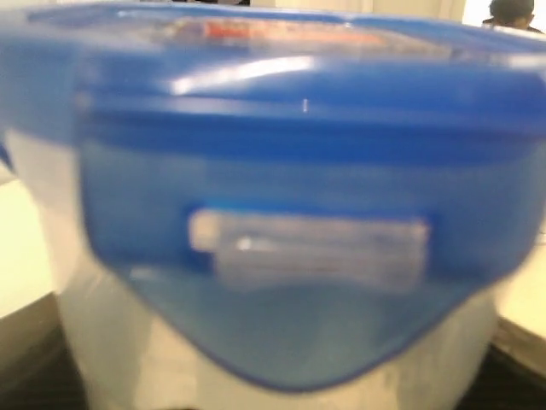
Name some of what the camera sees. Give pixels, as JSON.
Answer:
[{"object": "blue lid", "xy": [299, 129]}, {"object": "container", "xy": [129, 342]}]

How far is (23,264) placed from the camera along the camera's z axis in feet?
1.170

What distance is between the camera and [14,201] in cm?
46.9
